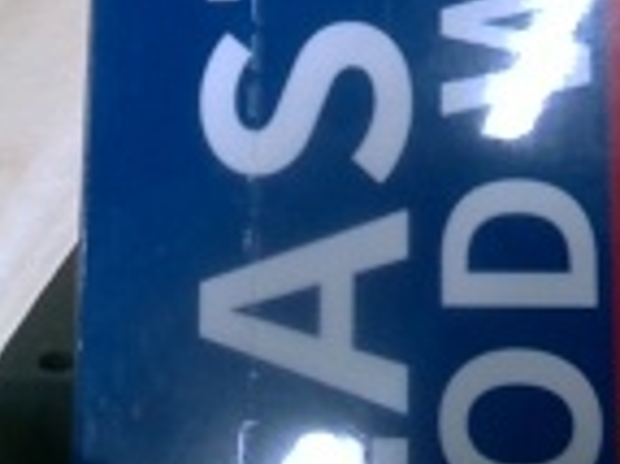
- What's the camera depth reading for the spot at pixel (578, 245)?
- 6.9 centimetres
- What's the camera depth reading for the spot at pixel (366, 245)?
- 7.1 centimetres
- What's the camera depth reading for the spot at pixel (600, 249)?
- 6.9 centimetres
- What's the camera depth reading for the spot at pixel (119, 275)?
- 7.4 centimetres
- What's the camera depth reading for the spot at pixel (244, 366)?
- 7.1 centimetres
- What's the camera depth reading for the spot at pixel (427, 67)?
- 7.1 centimetres
